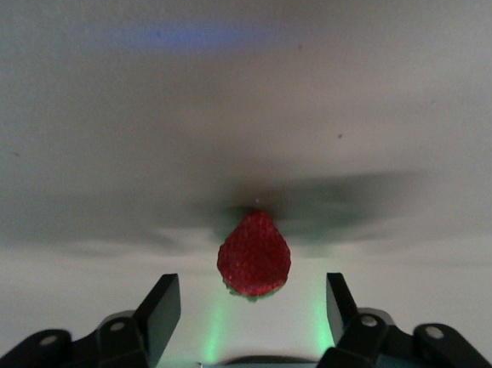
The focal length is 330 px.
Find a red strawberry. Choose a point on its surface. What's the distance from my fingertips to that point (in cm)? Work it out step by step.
Where the fingertips would meet: at (252, 285), depth ≈ 16.4 cm
Red strawberry: at (254, 257), depth ≈ 13.6 cm
Ahead = object depth − fingertip depth = 13.6 − 16.4 = -2.8 cm
Right of the fingertips ≈ 0.2 cm
Down from the fingertips ≈ -2.2 cm
Distance = √(ahead² + right² + down²) = √((-2.8)² + 0.2² + (-2.2)²) = 3.6 cm
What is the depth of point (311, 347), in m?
0.35
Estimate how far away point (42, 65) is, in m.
0.09
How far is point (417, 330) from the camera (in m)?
0.10
